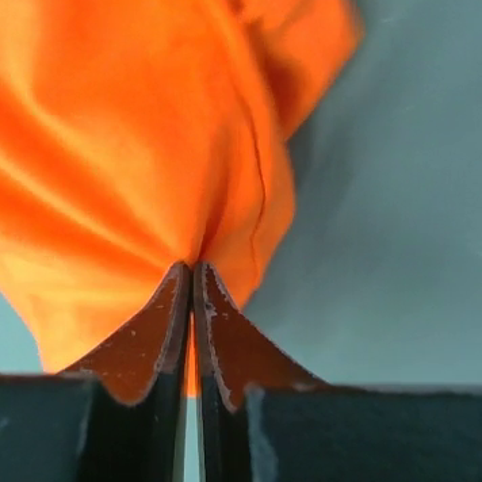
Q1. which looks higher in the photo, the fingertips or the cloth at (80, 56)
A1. In the photo, the cloth at (80, 56) appears higher than the fingertips.

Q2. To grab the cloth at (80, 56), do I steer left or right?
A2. Confirmed: left.

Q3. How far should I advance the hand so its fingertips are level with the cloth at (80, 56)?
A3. Close to 44 millimetres.

